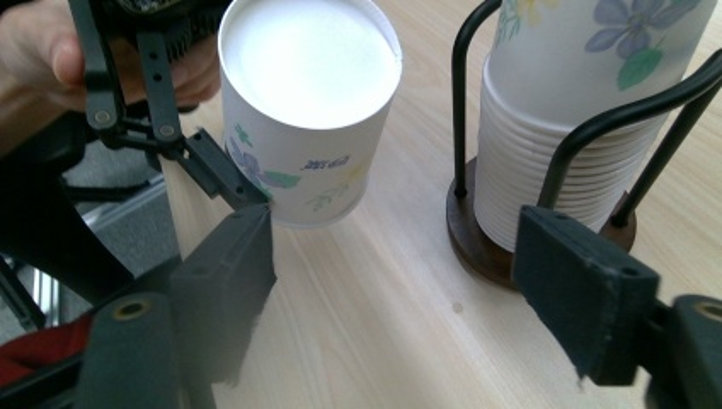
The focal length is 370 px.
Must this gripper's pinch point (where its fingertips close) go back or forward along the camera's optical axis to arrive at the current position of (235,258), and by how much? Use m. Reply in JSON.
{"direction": "back", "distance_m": 0.041}

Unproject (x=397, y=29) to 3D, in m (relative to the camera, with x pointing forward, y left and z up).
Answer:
(0.382, -0.039, 0.180)

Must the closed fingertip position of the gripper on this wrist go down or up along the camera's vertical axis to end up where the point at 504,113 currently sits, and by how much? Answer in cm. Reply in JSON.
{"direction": "up", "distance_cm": 4.3}

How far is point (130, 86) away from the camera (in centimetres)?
16.9

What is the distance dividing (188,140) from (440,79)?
0.244 metres

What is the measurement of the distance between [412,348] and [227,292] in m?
0.167

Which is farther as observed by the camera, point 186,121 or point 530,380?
point 186,121

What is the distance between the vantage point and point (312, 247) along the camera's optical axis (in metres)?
0.260

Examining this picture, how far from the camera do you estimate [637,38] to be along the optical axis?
0.348 feet

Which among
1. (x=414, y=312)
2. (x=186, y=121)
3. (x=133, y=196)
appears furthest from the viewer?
(x=133, y=196)

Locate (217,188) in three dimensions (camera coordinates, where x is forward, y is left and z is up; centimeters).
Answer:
(14.9, 5.8, 0.6)

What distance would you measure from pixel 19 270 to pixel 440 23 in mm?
1465

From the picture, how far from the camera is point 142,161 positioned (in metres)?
1.373

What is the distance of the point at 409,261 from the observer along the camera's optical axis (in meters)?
0.239

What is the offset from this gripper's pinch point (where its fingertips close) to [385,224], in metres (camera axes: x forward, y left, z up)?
(0.146, -0.009, -0.008)

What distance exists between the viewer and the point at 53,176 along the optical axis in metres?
0.353

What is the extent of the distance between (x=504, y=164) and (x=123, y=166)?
1.552 meters

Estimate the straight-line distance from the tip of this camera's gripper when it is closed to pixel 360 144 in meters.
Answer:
0.027

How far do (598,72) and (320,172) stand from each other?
3.68 inches

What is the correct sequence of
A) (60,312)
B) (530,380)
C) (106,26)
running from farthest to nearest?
(60,312) > (530,380) > (106,26)

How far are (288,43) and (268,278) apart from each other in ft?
0.226

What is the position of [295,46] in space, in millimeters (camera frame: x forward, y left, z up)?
(110, 19, 47)

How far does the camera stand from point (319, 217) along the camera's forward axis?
0.158 metres

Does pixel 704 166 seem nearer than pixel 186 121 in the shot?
Yes

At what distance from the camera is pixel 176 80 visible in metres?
0.177

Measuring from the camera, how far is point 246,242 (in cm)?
7.8

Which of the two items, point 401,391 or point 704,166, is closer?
point 401,391
